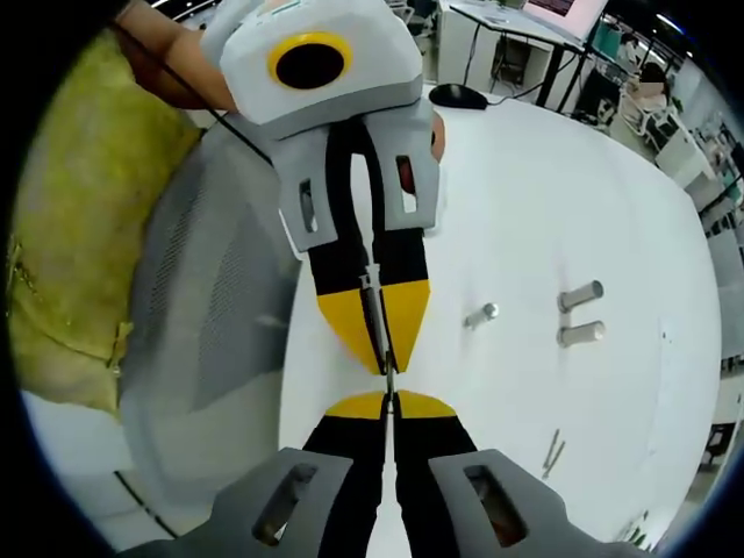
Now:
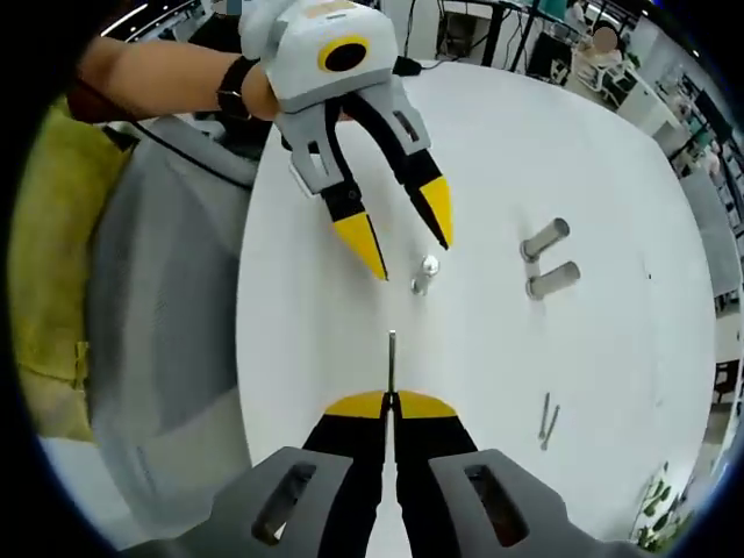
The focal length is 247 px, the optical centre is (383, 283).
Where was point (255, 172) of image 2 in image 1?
hidden
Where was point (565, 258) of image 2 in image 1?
[595, 317]
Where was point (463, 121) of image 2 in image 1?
[523, 167]
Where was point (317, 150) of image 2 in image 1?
moved
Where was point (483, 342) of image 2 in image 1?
[513, 378]
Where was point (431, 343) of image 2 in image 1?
[471, 373]
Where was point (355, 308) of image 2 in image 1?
hidden
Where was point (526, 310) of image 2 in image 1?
[553, 355]
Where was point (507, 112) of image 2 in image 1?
[563, 162]
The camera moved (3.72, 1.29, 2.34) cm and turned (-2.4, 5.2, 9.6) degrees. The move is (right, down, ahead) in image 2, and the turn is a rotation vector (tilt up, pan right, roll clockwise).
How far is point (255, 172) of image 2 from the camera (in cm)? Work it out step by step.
Match in image 1: hidden, so can't triangulate
Depth by eye ≈ 27.3 cm
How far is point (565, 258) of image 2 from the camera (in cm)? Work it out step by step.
Match in image 1: (595, 317)
Lens distortion: too large to triangulate
Depth by eye ≈ 22.7 cm
